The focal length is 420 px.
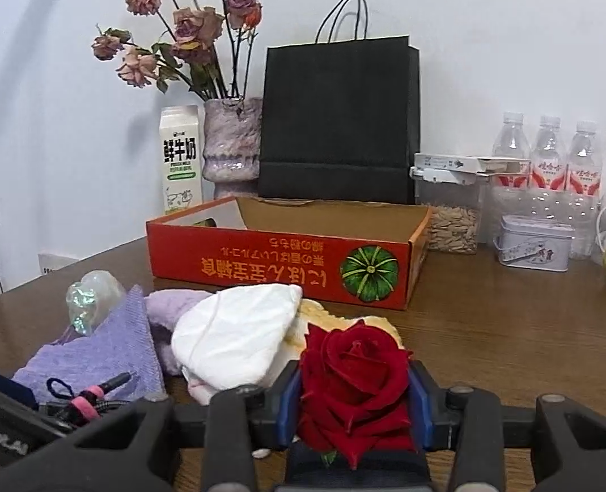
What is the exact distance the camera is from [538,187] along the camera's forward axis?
57.2 centimetres

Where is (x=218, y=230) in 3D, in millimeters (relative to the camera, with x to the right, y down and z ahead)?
(-93, -18, 459)

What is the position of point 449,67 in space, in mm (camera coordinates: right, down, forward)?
(238, -304, 634)

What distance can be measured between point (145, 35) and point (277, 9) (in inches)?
14.25

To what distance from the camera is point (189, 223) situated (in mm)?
579

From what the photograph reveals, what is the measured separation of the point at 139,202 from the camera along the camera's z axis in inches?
39.01

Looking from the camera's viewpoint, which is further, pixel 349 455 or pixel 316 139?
pixel 316 139

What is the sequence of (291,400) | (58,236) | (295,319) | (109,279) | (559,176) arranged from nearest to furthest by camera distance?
(291,400) < (295,319) < (109,279) < (559,176) < (58,236)

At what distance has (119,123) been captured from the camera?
966mm

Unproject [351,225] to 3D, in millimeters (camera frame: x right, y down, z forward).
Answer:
(73, -31, 637)

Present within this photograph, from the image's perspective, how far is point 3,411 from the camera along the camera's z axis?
0.12 metres

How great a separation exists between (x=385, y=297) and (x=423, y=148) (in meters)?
0.38

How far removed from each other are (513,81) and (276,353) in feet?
1.99

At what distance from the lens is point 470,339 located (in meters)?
0.34

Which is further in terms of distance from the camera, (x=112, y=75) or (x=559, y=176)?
(x=112, y=75)

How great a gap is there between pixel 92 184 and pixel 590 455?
120.5 cm

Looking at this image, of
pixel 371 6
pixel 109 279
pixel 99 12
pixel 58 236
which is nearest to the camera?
pixel 109 279

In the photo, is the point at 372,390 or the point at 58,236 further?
the point at 58,236

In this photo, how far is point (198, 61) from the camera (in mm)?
632

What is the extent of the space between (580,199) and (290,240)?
1.491 ft

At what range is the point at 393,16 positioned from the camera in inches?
25.57

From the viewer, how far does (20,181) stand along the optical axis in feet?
4.04

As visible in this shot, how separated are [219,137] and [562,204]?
572 millimetres
